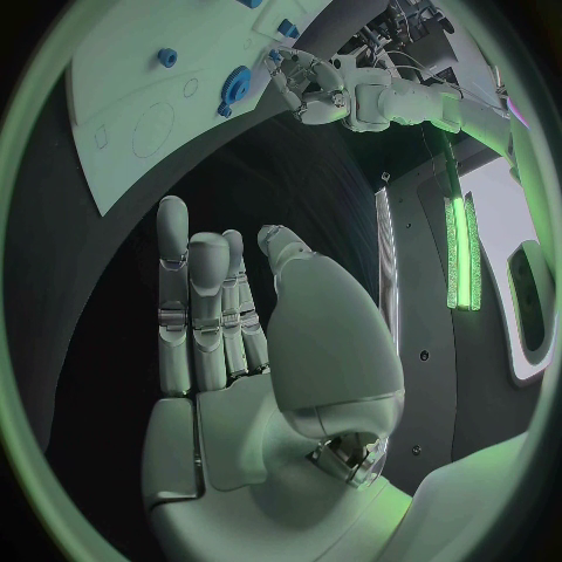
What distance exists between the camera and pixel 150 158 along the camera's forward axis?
14.9 centimetres

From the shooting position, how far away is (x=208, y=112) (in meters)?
0.189
